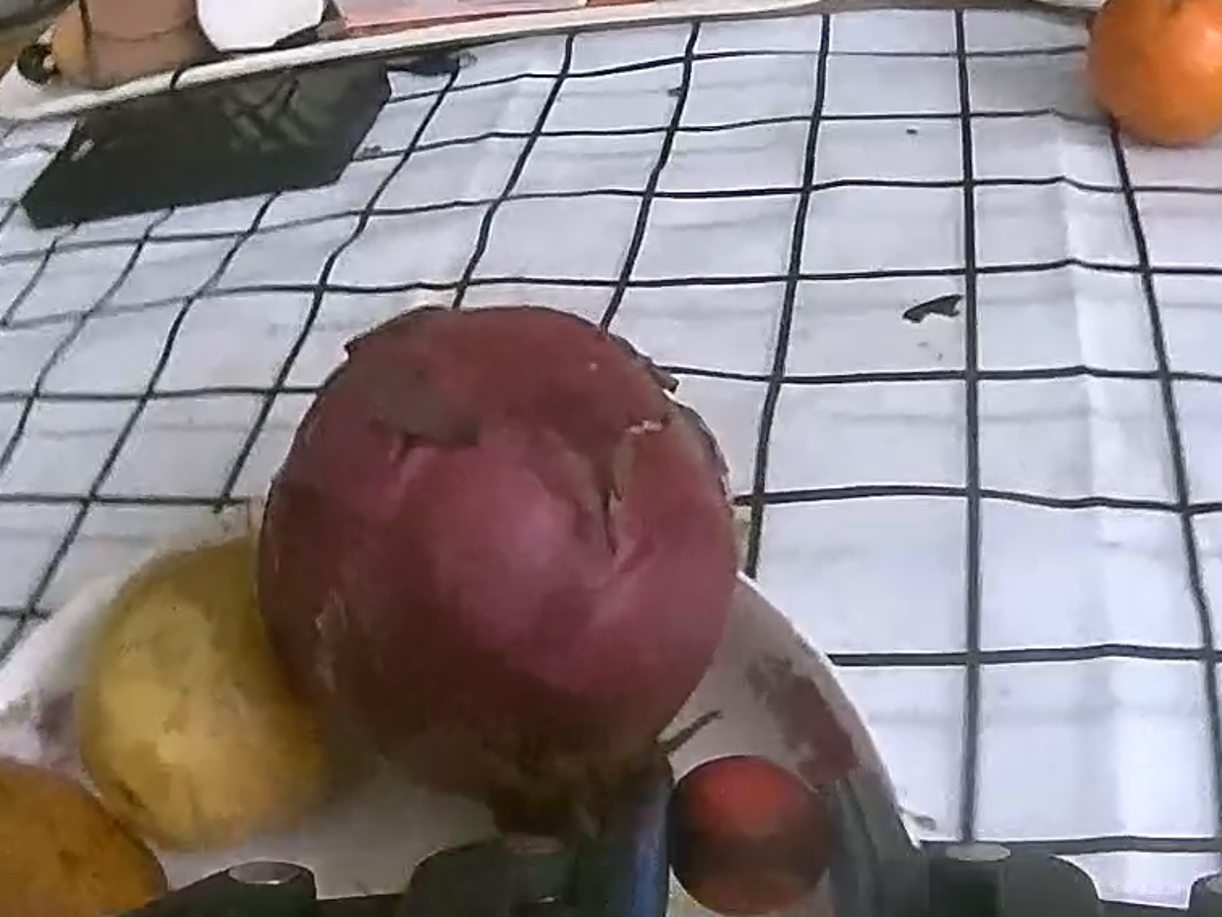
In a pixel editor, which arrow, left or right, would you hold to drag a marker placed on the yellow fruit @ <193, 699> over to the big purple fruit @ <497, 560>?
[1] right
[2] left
[1] right
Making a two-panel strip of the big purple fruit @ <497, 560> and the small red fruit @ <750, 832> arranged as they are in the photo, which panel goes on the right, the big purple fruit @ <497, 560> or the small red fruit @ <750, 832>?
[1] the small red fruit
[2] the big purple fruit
[1] the small red fruit
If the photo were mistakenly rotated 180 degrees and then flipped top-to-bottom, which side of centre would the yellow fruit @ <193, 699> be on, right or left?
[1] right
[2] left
[1] right
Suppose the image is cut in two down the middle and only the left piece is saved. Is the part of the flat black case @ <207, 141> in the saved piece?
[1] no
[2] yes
[2] yes
